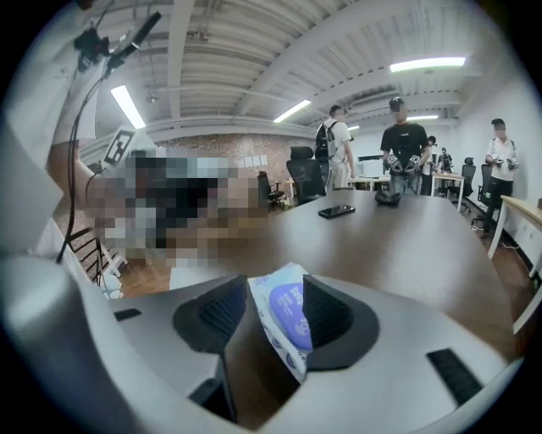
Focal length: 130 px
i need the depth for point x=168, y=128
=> 2.317m
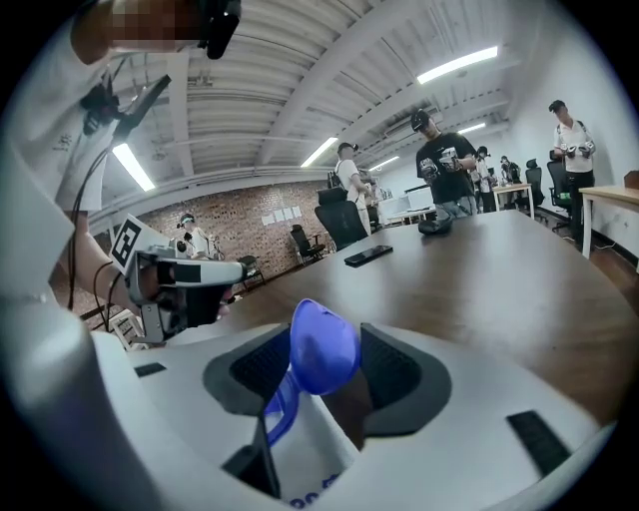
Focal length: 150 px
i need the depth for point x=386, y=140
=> 3.311m
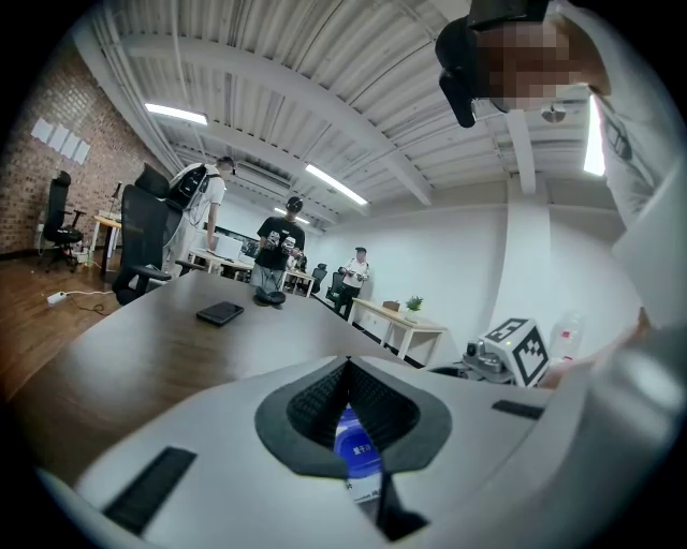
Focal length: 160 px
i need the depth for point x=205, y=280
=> 0.611m
